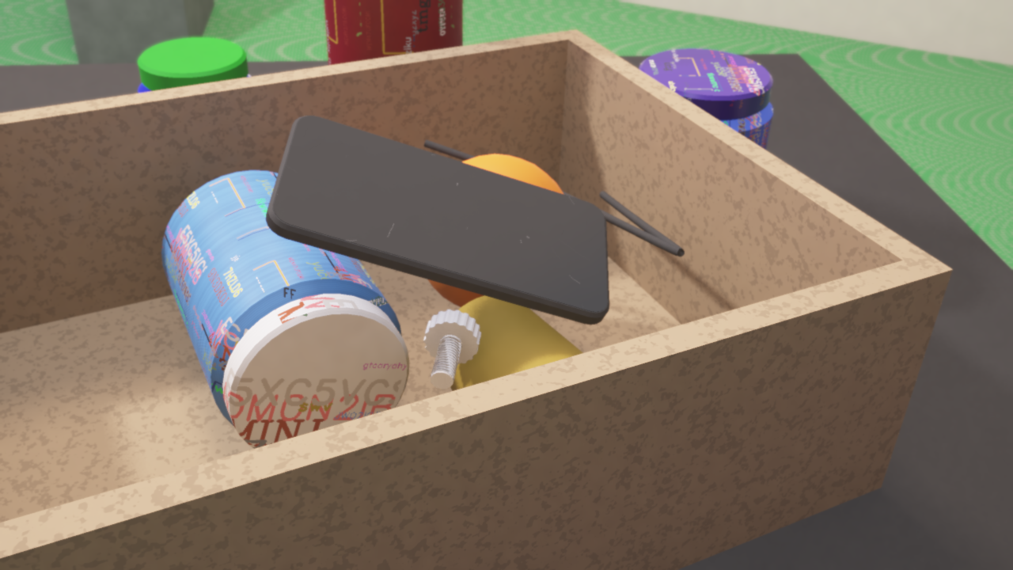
Prompt: i need the depth for the phone at (441,220)
1) 43 cm 2) 28 cm 3) 66 cm
Response: 1)

Prompt: i need the depth for the jar at (278,317)
1) 19 cm 2) 41 cm
Response: 2)

Prompt: i need the depth for the bolt at (450,344)
1) 43 cm 2) 30 cm
Response: 1)

Prompt: i need the depth for the surface at (286,346)
1) 89 cm 2) 19 cm 3) 42 cm
Response: 3)

Prompt: i need the depth for the surface at (165,58)
1) 59 cm 2) 21 cm 3) 99 cm 4) 35 cm
Response: 1)

